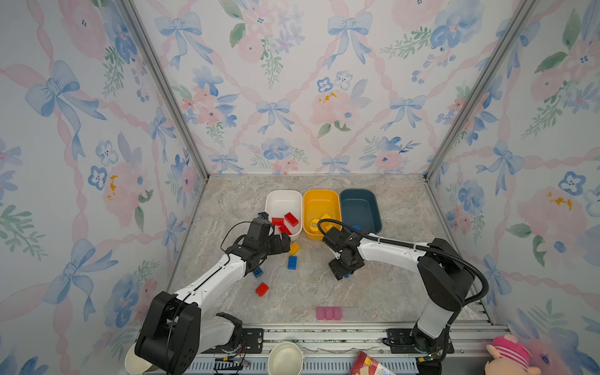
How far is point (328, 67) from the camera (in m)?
0.864
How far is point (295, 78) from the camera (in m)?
0.898
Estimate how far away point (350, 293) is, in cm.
85.6
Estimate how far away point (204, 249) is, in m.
0.961
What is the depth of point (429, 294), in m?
0.507
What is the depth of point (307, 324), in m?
0.800
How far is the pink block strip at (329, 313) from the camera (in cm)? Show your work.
Opposite edges: (316, 313), (342, 313)
Physical size ≈ 9.1 cm
Apparent size = 342 - 316 = 26 px
Focal length ≈ 230 px
Depth = focal length · physical size / apparent size = 230 · 9.1 / 26 = 80.5 cm
